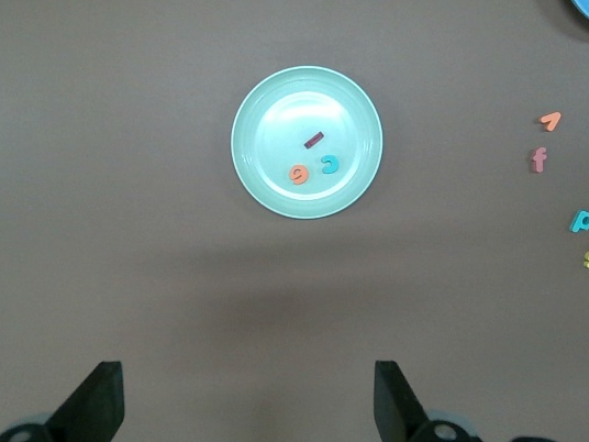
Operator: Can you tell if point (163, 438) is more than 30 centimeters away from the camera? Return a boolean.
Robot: true
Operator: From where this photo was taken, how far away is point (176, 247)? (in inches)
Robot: 23.6
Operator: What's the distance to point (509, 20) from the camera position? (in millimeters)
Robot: 556
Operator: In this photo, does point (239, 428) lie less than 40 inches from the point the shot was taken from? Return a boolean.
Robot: true
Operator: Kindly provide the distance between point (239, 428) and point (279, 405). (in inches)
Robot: 2.9
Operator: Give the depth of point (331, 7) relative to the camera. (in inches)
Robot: 21.6
